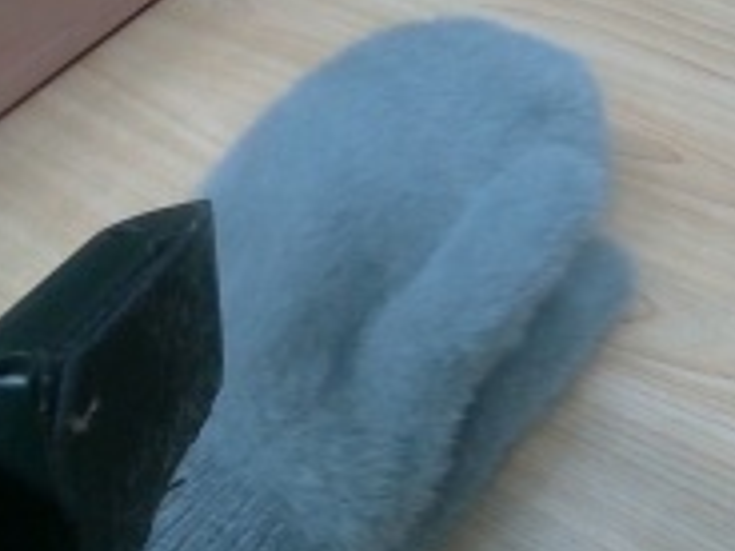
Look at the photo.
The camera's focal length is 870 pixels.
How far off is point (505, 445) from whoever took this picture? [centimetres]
22.6 centimetres
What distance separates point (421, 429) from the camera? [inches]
7.5 inches
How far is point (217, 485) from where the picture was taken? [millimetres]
195 millimetres
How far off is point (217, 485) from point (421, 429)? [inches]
1.8 inches
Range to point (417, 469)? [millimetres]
190 millimetres
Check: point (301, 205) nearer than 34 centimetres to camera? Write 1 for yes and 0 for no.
1
